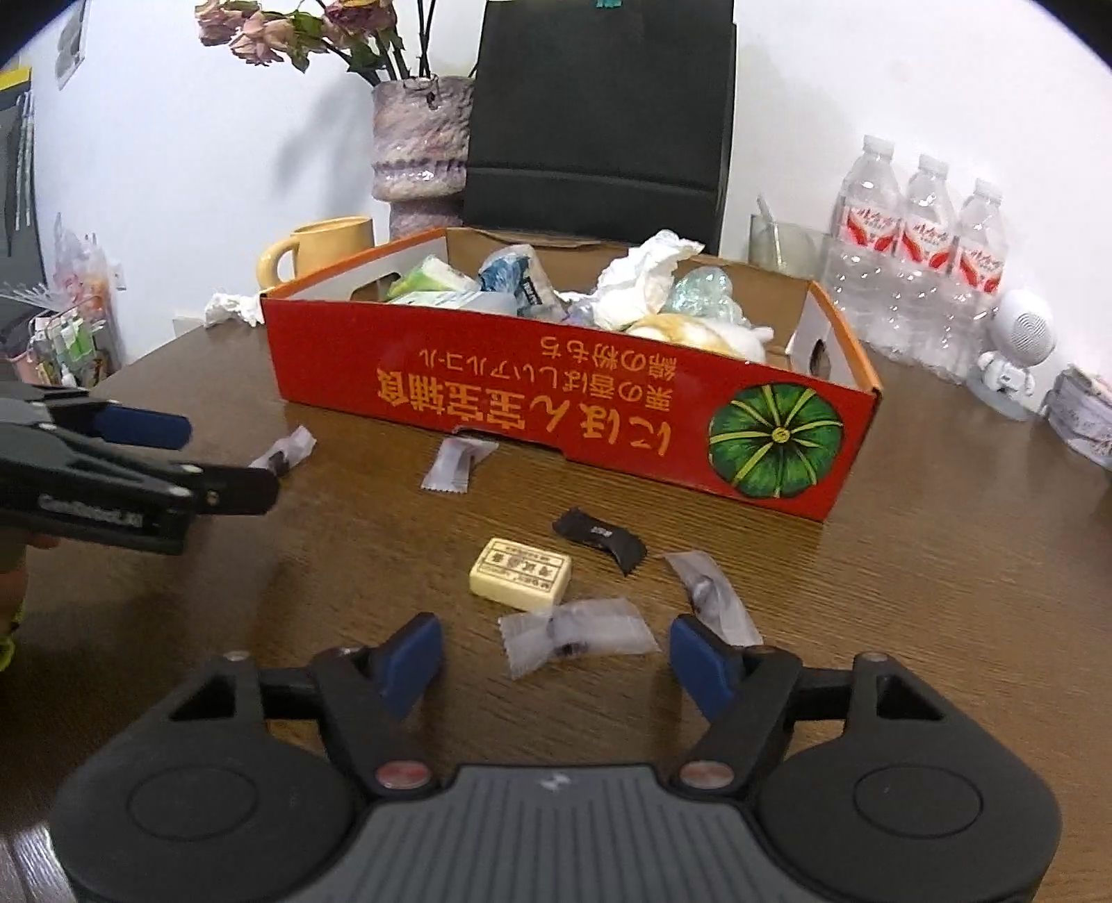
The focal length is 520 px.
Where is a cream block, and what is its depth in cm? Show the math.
Position in the image: (520, 572)
Edge pixels: (473, 565), (566, 589)
Span in the image = √((566 − 473)² + (589 − 565)²) = 96 px
True span ≈ 3.4 cm
Depth = focal length × true span ÷ span in the image = 520 × 3.4 ÷ 96 = 18.4 cm
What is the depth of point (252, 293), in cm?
82.7
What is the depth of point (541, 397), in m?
0.234
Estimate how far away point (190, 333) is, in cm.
42.6
